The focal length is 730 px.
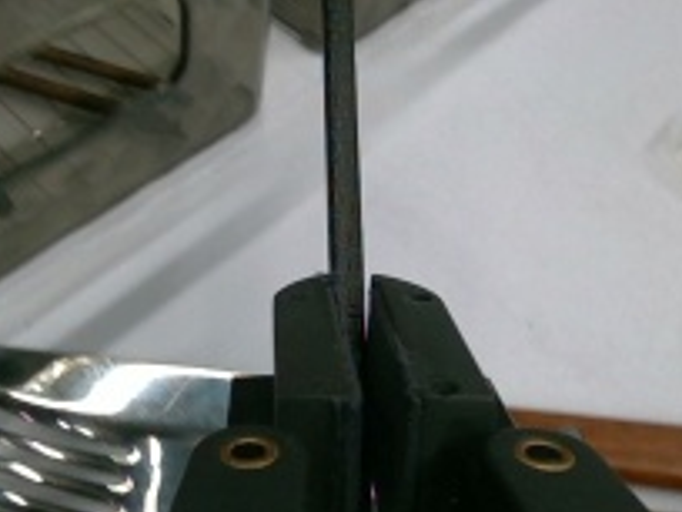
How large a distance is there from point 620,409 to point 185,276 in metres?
0.11

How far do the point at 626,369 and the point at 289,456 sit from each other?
146 millimetres

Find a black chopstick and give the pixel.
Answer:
[342,105]

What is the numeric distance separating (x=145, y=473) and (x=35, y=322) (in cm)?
4.8

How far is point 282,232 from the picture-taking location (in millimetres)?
197

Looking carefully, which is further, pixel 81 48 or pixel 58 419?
pixel 81 48

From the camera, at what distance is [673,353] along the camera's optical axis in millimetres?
197

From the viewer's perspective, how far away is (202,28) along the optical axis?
0.561 feet

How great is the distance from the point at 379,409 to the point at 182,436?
82 millimetres

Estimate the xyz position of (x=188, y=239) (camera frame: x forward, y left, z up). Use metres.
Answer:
(0.191, 0.041, 0.004)

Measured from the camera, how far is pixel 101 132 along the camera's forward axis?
16.7 cm

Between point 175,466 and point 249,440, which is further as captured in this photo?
point 175,466

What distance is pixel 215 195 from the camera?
200 mm

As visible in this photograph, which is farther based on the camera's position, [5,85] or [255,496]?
[5,85]

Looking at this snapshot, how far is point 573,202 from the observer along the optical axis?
222 mm

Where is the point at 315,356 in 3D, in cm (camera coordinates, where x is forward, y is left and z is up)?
(8.4, 0.3, -1.2)

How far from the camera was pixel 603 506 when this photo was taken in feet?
0.21

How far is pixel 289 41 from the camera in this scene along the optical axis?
24.0cm
